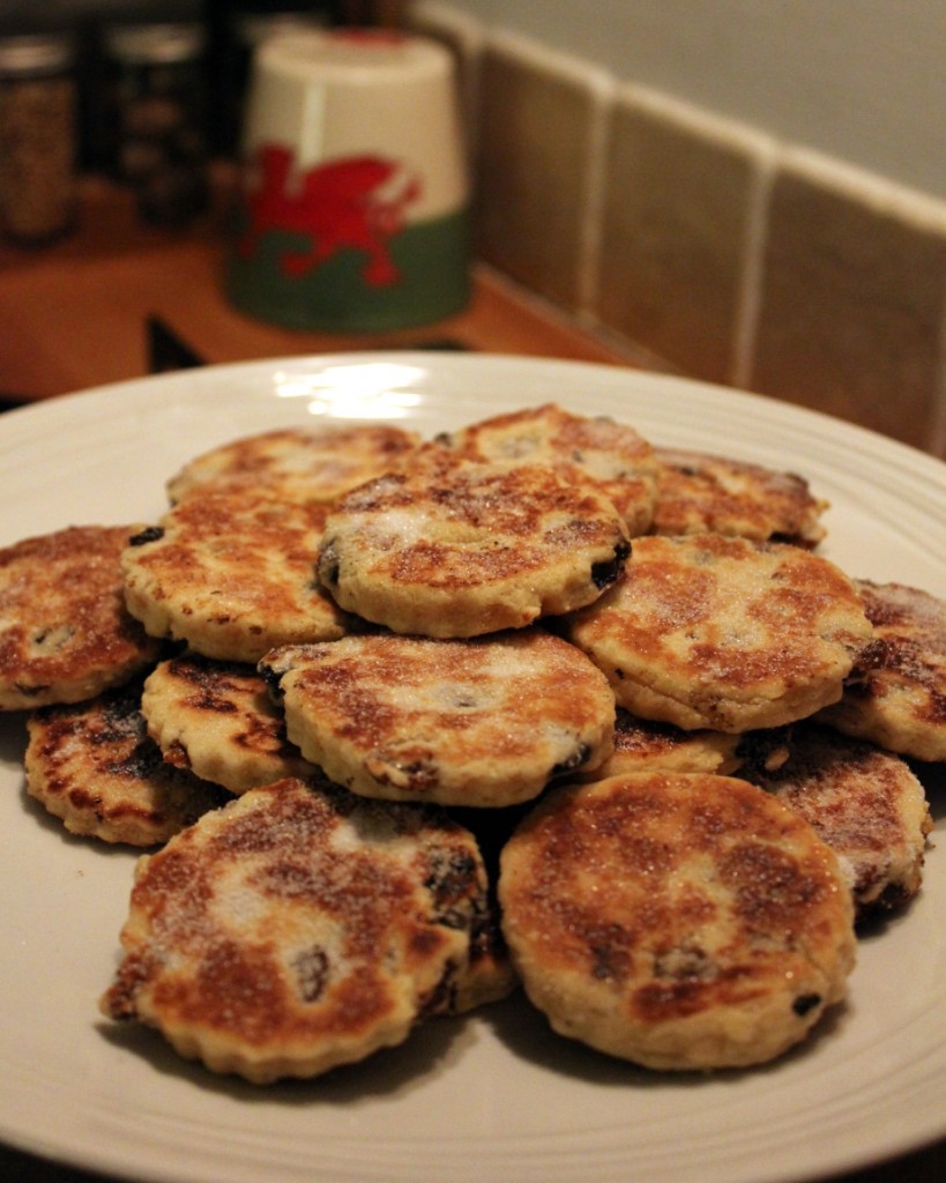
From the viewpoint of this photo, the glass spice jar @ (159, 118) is 94 centimeters away.
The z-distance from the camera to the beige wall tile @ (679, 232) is 85 centimeters.
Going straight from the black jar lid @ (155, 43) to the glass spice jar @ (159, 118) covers 3 centimeters.
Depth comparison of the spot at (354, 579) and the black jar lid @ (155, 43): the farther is the black jar lid @ (155, 43).
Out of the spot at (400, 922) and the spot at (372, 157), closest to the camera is the spot at (400, 922).
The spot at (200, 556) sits 60 centimeters from the camera.
